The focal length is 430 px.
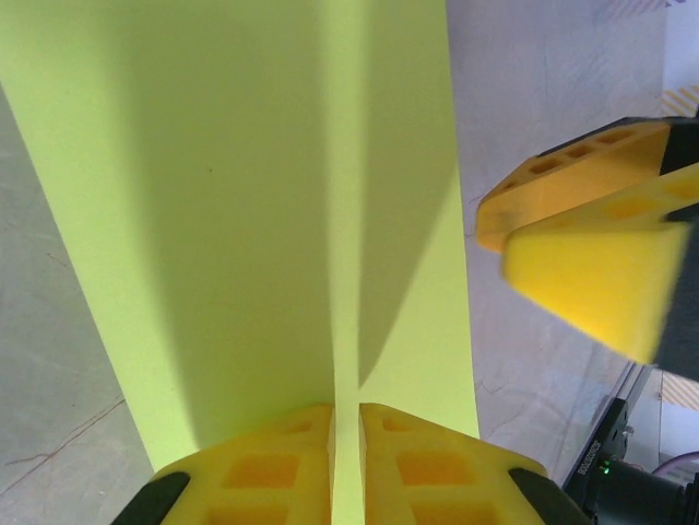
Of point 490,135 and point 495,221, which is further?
point 490,135

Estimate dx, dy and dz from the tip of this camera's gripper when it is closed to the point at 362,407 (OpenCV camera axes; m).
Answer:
(0.003, -0.006, -0.005)

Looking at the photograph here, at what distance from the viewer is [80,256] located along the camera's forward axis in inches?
3.64

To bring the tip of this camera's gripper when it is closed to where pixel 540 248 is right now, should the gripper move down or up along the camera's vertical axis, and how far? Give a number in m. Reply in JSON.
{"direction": "up", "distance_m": 0.039}

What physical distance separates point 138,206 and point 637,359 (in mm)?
114

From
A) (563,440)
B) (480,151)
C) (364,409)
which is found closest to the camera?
(364,409)

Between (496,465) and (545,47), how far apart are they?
0.255 m

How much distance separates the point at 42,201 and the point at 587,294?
121mm

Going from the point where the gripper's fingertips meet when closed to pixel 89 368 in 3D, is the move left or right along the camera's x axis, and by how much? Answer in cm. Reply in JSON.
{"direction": "left", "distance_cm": 5.9}

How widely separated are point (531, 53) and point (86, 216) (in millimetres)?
237

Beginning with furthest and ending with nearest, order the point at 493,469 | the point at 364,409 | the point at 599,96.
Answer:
the point at 599,96 > the point at 364,409 > the point at 493,469

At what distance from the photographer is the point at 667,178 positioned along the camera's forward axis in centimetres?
10.1

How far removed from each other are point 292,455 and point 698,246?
8.6cm

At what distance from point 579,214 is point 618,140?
5.6cm

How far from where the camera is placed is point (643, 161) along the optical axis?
0.436ft

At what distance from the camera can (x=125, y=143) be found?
88 mm

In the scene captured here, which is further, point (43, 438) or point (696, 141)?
point (696, 141)

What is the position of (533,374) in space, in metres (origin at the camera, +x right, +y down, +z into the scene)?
(0.126, 0.073, 0.282)

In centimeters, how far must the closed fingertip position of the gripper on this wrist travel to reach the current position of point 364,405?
0.9

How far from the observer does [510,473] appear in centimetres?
6.3

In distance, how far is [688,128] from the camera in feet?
0.424

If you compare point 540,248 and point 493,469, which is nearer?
point 493,469

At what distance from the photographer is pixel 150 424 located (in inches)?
4.01

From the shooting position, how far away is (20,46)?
0.081 metres

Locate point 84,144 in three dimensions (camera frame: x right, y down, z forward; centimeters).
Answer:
(-5.3, -2.5, 8.8)

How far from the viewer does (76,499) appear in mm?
99

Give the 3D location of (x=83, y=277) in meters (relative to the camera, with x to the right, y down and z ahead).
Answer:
(-0.057, 0.003, 0.094)
